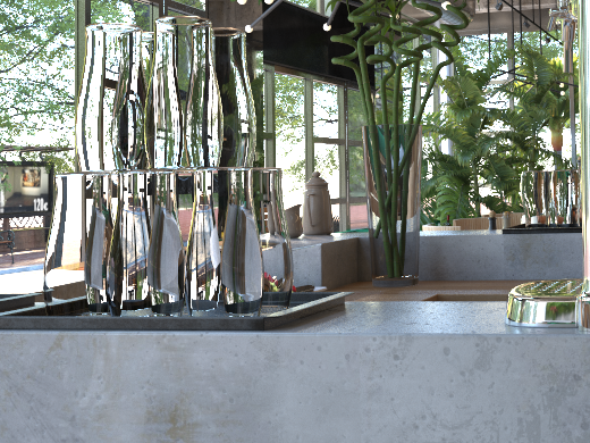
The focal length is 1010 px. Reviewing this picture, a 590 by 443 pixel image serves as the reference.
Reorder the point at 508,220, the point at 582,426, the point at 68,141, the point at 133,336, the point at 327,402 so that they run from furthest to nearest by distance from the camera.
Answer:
the point at 68,141
the point at 508,220
the point at 133,336
the point at 327,402
the point at 582,426

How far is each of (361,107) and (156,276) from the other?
1079 cm

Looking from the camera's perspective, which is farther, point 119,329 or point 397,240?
point 397,240

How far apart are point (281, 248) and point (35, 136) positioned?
6011 mm

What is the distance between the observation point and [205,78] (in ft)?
4.65

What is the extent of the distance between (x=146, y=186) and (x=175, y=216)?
60 mm

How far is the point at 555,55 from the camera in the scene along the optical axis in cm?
1523

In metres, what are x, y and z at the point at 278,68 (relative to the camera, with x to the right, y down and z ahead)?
(-0.18, -1.57, 10.48)

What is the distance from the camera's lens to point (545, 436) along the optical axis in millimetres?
1169

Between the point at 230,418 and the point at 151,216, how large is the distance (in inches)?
11.7

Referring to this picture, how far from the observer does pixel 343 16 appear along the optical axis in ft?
38.9

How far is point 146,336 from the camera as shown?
54.4 inches

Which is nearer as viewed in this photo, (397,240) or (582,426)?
(582,426)

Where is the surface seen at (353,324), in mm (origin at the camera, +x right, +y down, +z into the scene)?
(77, 133, 1343)

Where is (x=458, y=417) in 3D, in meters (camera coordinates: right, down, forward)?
(0.19, 0.23, 1.21)

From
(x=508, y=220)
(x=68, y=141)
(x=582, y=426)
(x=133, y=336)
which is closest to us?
(x=582, y=426)

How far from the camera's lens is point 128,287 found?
1434 mm

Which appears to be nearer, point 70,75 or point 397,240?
point 397,240

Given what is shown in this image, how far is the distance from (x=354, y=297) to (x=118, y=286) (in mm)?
1657

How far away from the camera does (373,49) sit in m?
12.0

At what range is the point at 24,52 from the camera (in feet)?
23.3

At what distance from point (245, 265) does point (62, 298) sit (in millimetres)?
275

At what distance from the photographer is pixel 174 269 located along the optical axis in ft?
4.76
